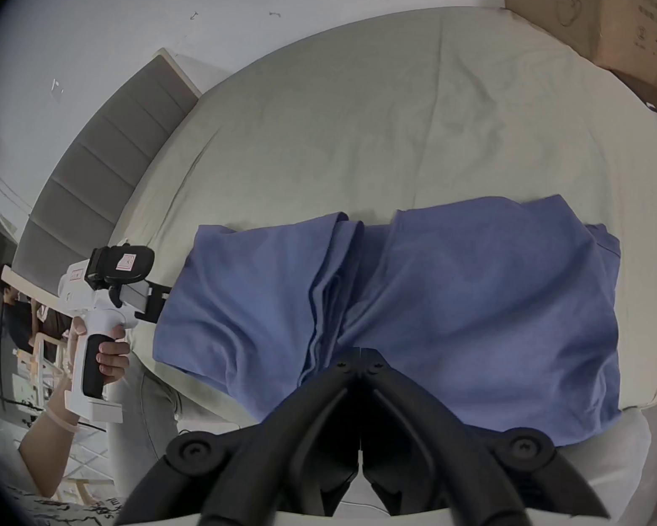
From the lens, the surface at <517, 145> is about 18 centimeters away.
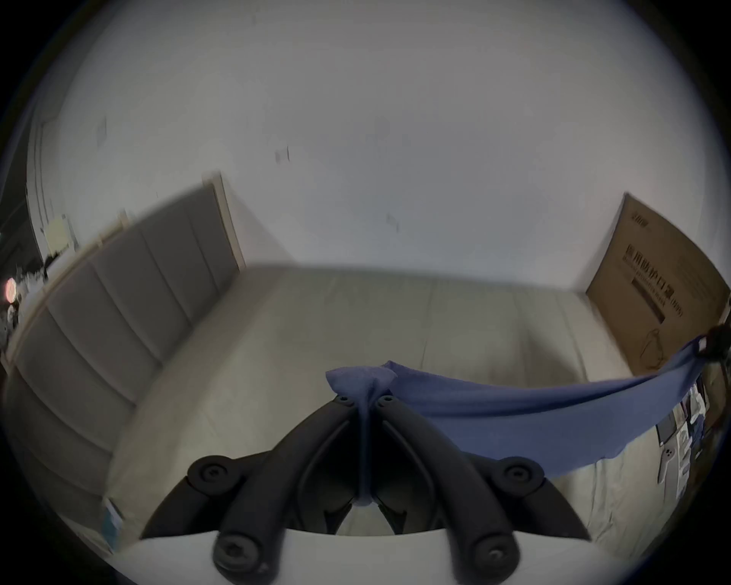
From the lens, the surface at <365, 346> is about 46 centimeters away.
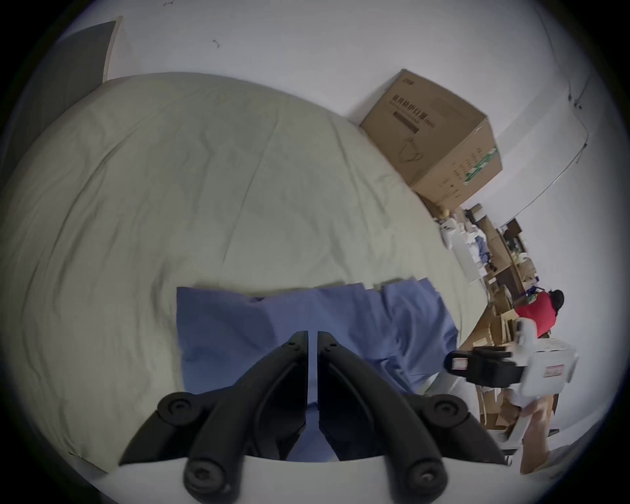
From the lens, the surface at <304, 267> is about 23 centimeters away.
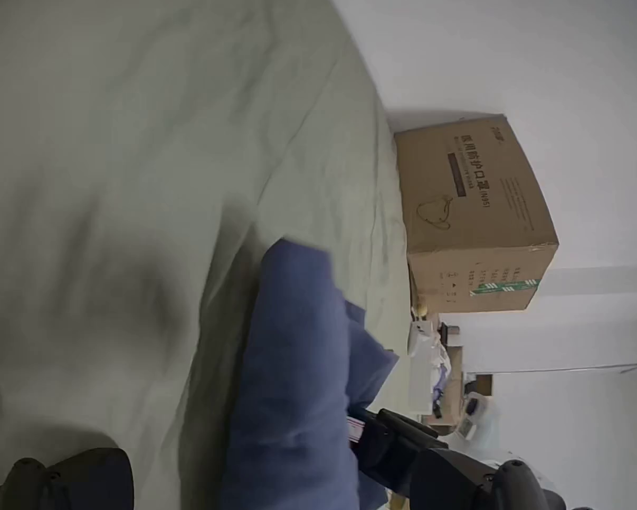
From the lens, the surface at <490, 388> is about 260 centimeters away.
